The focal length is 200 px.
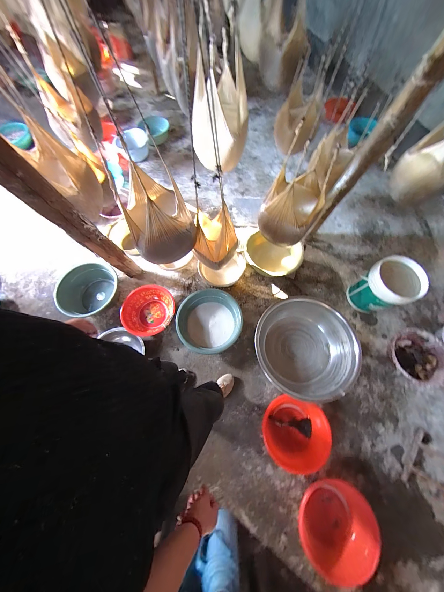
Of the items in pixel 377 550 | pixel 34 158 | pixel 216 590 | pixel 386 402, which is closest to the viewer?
pixel 216 590

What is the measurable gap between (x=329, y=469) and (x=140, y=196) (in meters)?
1.82

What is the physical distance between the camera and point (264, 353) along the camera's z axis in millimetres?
1337

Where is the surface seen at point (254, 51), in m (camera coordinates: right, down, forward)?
(0.213, -1.611, 1.303)

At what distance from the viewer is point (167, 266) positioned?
1.62 meters

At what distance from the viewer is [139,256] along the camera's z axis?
5.980 ft

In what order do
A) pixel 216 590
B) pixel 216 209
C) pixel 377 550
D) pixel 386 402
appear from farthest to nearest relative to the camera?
pixel 216 209
pixel 386 402
pixel 377 550
pixel 216 590

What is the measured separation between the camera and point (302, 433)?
117.0cm

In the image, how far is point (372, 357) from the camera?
140.8 centimetres

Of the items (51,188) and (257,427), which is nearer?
(51,188)

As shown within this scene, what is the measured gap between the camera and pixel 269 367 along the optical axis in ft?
4.27

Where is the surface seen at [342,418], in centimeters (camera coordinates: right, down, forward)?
(77.5, 79.0, 127.4)

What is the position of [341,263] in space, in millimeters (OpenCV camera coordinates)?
(1013, -274, 1677)

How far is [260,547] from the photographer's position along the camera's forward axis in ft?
3.45

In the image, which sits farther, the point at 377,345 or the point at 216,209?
the point at 216,209

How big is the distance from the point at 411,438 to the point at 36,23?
3905 millimetres

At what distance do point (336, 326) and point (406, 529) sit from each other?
1197 millimetres

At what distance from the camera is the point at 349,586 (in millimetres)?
908

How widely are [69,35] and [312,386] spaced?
307.1 centimetres

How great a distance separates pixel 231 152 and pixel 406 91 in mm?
996

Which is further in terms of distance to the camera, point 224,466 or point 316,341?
point 316,341

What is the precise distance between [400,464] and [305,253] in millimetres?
1508

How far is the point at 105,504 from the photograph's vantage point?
360mm
